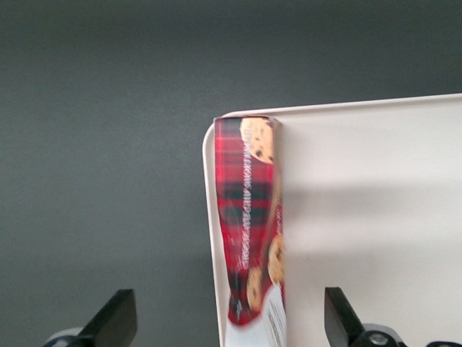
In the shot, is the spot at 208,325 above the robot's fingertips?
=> no
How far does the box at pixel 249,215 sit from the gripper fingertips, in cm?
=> 6.3 centimetres
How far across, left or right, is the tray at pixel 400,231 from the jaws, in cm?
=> right by 14.8 centimetres
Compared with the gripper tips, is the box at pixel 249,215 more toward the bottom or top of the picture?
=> top
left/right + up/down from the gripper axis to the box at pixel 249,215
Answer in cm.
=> right by 1.1 centimetres, then up by 2.4 centimetres
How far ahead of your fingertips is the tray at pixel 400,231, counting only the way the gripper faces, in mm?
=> 128 millimetres
